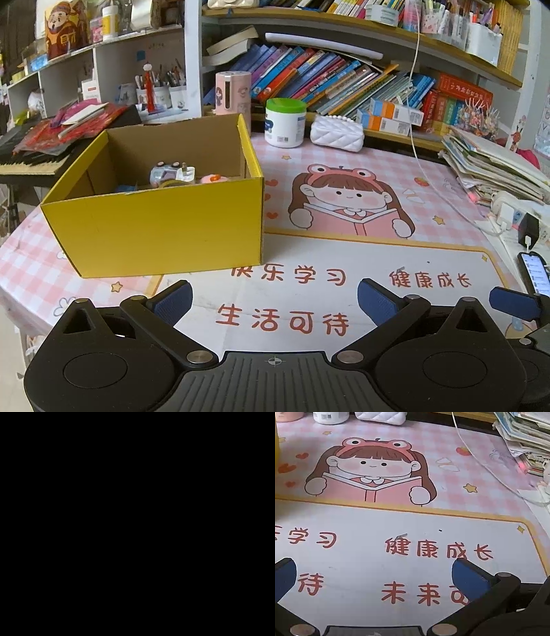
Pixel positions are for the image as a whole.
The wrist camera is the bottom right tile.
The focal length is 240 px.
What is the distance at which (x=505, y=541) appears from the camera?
1.074ft

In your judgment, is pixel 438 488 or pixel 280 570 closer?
pixel 280 570

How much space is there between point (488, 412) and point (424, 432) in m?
0.238

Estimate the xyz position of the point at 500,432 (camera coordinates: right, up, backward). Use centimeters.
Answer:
(22.4, 21.5, -53.9)

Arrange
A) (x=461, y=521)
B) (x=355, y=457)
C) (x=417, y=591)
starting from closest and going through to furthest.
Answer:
(x=417, y=591), (x=461, y=521), (x=355, y=457)

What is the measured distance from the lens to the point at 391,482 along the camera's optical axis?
38.4 cm

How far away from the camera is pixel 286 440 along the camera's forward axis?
17.48 inches

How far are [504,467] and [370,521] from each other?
32.8 cm

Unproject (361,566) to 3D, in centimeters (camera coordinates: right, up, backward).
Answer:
(-5.6, -4.7, -26.3)

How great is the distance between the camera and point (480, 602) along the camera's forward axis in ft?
0.249

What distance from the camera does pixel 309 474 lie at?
14.45 inches

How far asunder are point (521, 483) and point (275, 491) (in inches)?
17.64

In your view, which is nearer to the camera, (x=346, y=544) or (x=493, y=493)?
(x=346, y=544)

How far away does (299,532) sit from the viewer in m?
0.279

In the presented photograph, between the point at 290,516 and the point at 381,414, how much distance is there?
348mm

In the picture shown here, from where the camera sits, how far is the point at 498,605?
0.244 ft

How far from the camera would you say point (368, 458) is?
42.6 centimetres
